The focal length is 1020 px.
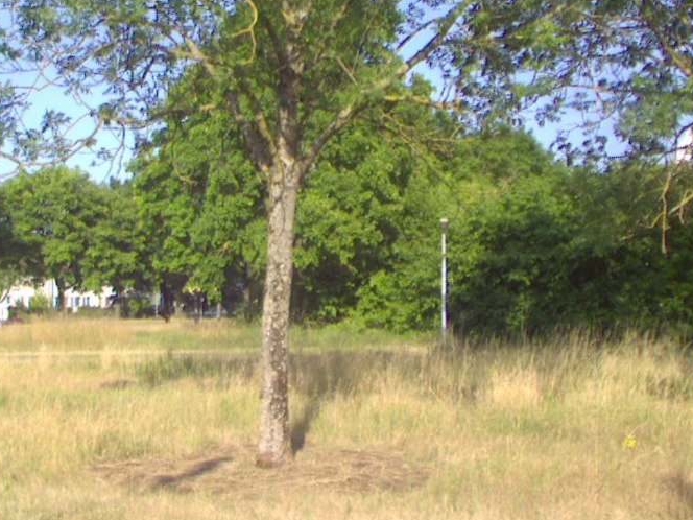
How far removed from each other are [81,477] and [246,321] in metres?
30.4

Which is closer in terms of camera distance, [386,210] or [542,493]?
[542,493]

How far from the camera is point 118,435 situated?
38.0 ft

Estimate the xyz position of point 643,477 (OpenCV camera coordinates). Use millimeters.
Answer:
(2529, 1831, 9400)

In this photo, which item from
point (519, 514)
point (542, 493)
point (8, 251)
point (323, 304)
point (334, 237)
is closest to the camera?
point (519, 514)

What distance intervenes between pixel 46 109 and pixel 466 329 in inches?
745

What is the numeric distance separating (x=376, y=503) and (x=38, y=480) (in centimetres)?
337

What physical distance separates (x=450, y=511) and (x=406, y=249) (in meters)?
23.3

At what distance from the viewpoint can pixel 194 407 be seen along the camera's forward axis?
14.5m

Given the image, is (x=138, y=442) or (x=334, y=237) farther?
(x=334, y=237)

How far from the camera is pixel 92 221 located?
55304 millimetres

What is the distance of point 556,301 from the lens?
29.0 metres

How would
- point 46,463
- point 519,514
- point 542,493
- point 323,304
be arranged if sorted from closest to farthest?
point 519,514 < point 542,493 < point 46,463 < point 323,304

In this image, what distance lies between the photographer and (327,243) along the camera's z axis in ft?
104

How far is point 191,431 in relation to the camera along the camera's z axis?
13.0 meters

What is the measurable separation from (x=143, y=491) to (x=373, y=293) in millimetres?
25694

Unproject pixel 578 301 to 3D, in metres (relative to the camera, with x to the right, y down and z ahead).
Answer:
(6.04, 1.10, 28.81)

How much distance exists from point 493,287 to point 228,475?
19968 mm

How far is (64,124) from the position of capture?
12.7m

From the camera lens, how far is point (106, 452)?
11.7 m

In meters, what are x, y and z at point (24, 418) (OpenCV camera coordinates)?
(-4.69, 2.21, 14.34)

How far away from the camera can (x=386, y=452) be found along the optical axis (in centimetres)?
1183

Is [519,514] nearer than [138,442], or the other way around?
[519,514]
